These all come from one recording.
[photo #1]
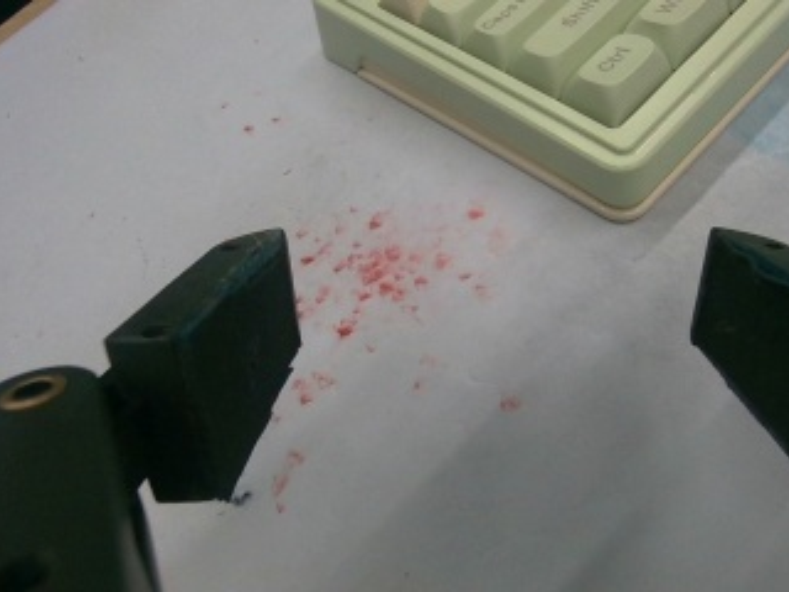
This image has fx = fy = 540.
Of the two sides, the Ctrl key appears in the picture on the right.
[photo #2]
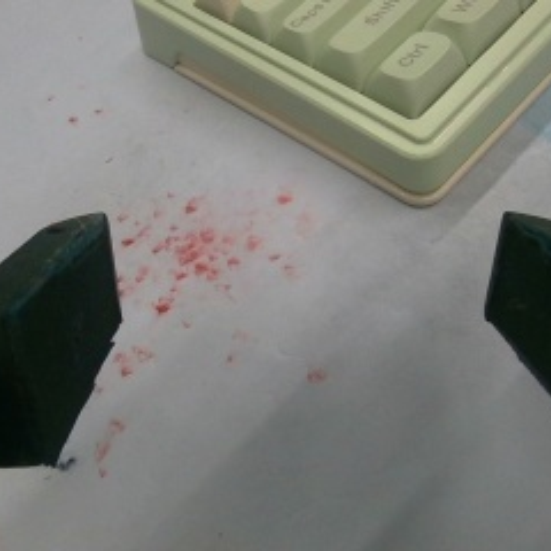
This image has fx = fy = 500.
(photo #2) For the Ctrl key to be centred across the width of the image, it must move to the left.
